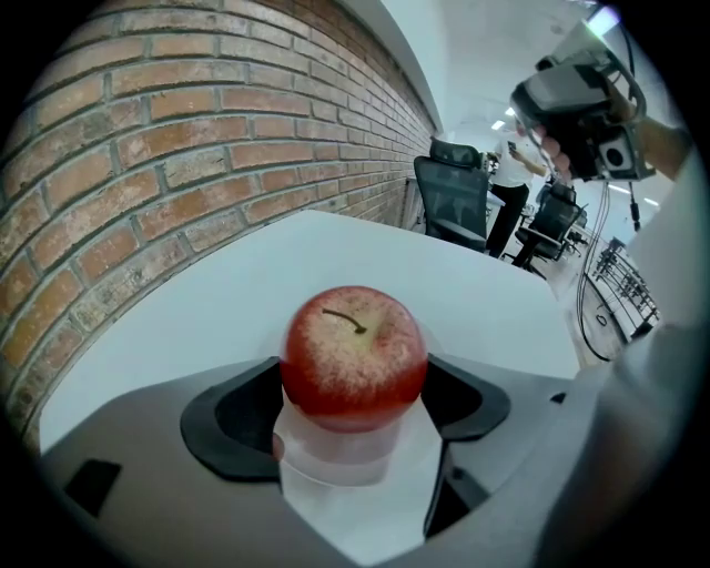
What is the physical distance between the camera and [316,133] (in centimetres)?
36.1

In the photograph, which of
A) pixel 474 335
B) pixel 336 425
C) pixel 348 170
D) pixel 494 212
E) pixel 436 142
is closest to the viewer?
pixel 336 425

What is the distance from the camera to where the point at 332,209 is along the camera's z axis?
1.791ft

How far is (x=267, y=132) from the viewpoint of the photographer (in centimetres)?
25.7

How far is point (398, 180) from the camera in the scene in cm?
106.5

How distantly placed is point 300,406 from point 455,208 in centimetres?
103.7

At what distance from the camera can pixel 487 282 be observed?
0.699ft

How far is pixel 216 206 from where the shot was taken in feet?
0.786

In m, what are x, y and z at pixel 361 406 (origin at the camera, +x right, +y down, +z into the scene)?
(0.004, 0.058, 0.065)

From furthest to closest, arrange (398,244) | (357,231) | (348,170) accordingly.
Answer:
(348,170)
(357,231)
(398,244)

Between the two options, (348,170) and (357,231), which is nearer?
(357,231)

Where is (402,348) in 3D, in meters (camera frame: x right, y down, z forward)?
(0.024, 0.034, 0.075)

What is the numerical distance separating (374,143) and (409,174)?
2.667 ft

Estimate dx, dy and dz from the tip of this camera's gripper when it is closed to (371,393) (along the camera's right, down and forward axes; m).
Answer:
(0.000, -0.003, -0.045)

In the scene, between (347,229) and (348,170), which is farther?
(348,170)

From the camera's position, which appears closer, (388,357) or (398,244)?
(388,357)

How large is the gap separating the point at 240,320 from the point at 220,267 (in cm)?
12.8

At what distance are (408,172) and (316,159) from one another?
1.132 m

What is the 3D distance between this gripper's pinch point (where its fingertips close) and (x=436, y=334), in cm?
9.0

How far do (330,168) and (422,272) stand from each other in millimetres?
441

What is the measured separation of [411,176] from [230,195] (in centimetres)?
142.5

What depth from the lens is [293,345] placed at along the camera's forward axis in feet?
0.252

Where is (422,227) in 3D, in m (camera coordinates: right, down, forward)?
(0.936, -0.694, 2.112)

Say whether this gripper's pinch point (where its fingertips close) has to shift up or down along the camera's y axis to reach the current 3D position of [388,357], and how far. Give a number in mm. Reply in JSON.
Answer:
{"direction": "up", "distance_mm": 17}

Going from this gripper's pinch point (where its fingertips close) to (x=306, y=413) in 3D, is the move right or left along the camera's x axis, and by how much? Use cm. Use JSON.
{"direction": "left", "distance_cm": 3.2}

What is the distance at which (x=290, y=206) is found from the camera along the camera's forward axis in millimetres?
391

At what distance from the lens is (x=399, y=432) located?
96 mm
